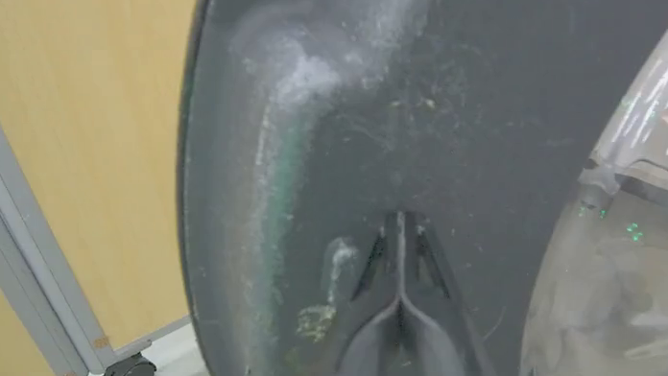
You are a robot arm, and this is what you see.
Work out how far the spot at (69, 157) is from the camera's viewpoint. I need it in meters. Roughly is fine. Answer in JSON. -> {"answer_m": 0.63}
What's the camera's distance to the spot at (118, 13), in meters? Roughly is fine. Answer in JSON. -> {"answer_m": 0.61}
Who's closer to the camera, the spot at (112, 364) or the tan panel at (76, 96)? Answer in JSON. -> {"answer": "tan panel at (76, 96)"}
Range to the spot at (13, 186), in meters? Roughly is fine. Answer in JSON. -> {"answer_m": 0.61}
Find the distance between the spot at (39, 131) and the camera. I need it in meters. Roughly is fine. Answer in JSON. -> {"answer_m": 0.61}
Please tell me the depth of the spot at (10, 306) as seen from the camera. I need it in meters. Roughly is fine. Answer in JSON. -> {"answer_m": 0.65}
